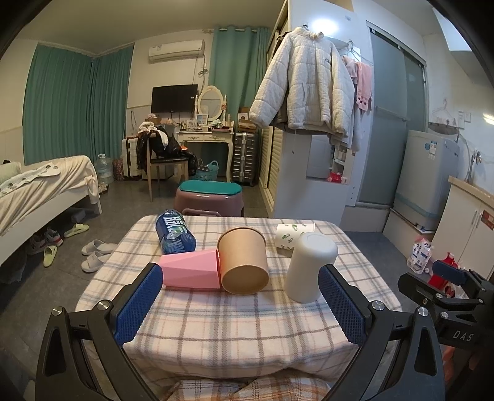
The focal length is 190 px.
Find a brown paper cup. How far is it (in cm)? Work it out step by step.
Pixel: (242, 245)
Endpoints: (220, 263), (266, 258)
Size in the image = sqrt((266 - 220)^2 + (263 - 258)^2) = 46 px
Real size: about 7.3 cm
Distance = focal length * real size / size in the image = 190 * 7.3 / 46 = 30.2 cm
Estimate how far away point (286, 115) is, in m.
1.010
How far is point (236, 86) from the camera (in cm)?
234.3
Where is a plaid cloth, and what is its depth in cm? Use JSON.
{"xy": [193, 333], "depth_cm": 21.6}
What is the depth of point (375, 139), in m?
1.223
